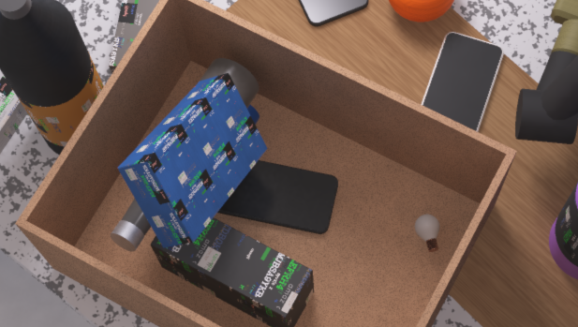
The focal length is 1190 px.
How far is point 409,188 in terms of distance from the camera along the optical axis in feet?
4.396

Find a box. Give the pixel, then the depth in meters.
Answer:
(193, 160), 1.156 meters

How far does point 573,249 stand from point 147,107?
1.615 feet

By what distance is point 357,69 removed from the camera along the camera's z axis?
1.396 m

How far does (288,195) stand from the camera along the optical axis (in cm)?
133.4

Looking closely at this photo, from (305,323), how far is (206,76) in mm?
289

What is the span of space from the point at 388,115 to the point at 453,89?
162 millimetres

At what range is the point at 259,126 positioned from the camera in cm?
137.2

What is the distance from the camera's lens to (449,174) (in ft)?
4.269

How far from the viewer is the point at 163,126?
1.169 meters

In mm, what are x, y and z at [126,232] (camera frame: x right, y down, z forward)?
(-163, 70, 1188)

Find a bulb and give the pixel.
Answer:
(428, 230)

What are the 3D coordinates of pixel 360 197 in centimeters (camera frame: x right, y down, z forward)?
(8.0, 3.8, 133.8)

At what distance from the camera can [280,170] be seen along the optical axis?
1.344 m

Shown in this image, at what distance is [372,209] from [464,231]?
0.105m

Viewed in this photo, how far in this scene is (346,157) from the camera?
1.355 m
